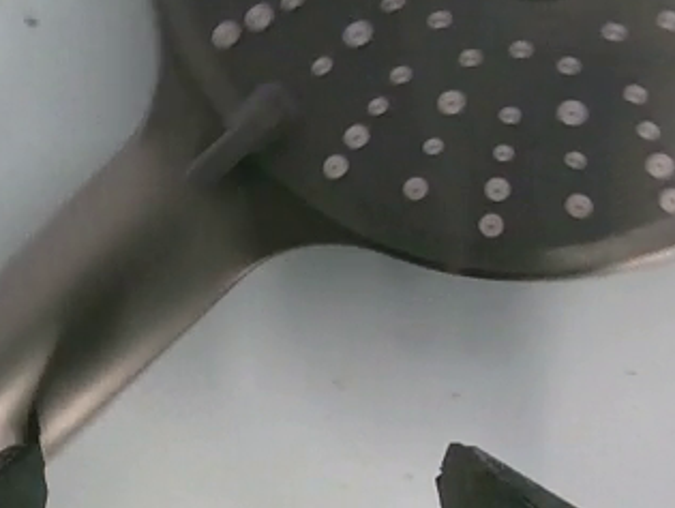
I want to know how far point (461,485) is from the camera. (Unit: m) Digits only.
0.131
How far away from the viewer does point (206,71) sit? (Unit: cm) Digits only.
15.5
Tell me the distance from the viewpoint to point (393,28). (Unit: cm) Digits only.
14.9
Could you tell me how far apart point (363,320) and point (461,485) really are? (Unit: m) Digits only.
0.050
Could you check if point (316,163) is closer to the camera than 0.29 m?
yes
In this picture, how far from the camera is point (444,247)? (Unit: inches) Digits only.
6.4
